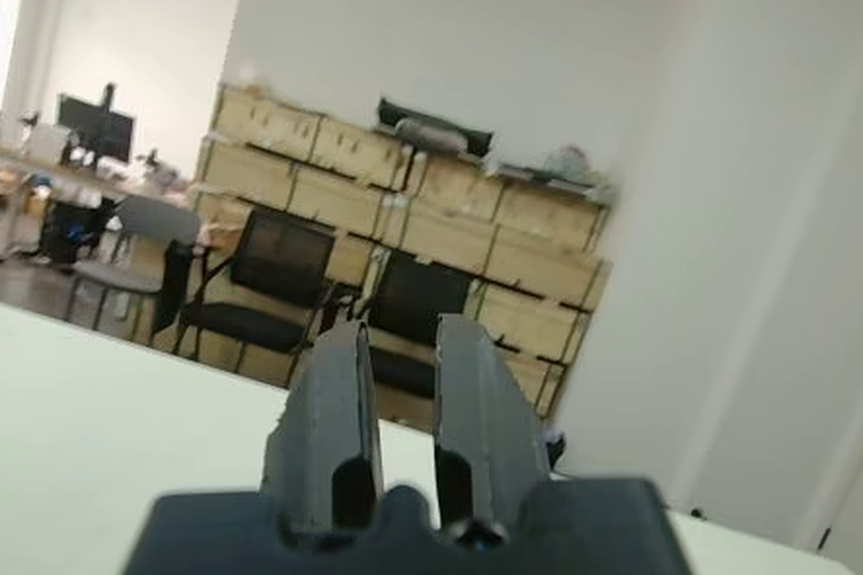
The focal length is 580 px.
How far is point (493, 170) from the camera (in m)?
2.79
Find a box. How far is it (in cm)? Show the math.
Location: (250, 119)
Endpoints: (219, 109), (312, 139)
Size in pixels = √((312 − 219)² + (139 − 109)²) = 98 px
Real size ≈ 52.8 cm
Distance = focal length × real size ÷ size in pixels = 580 × 52.8 ÷ 98 = 312.5 cm
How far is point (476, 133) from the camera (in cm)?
283.7
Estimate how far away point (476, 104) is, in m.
2.92
